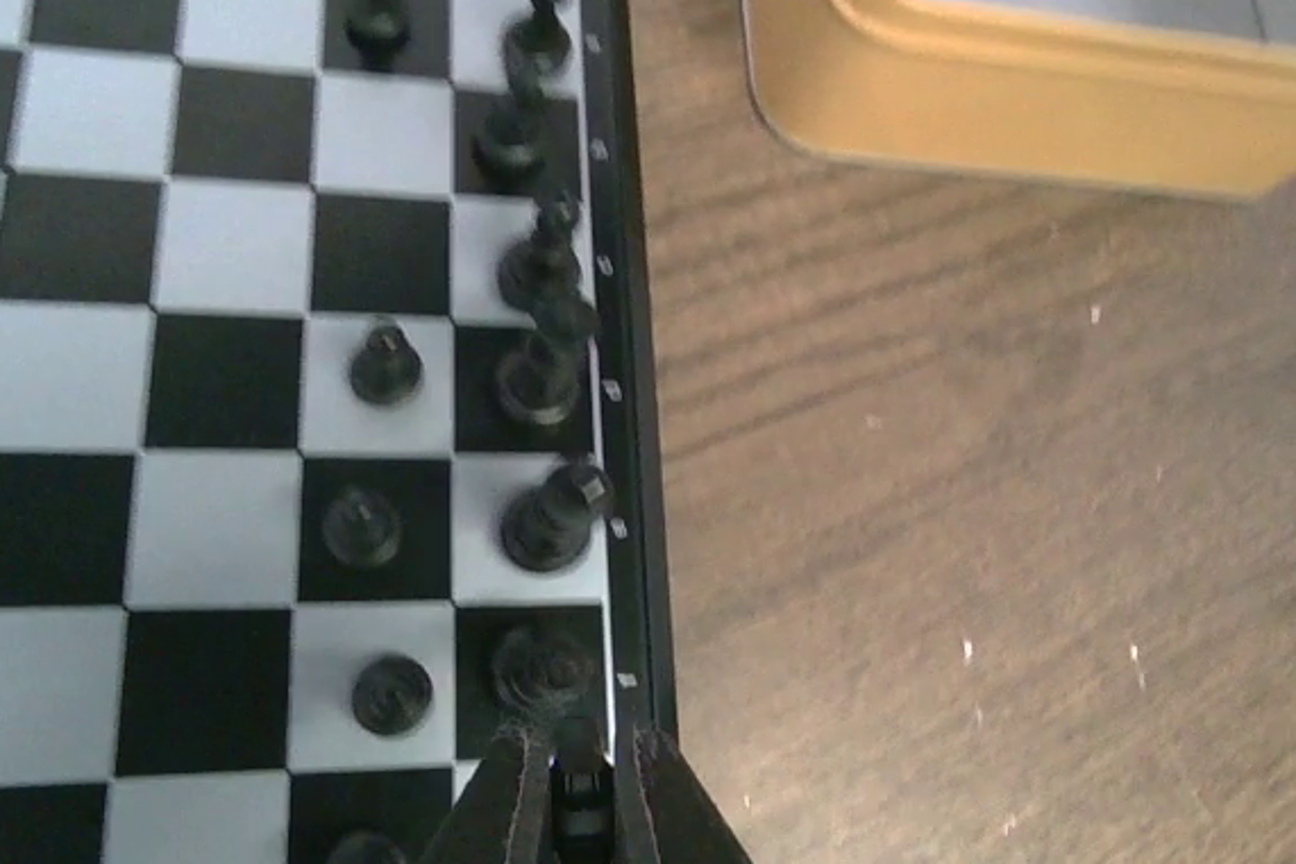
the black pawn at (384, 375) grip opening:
15mm
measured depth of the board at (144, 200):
195mm
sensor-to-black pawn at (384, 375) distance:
186mm
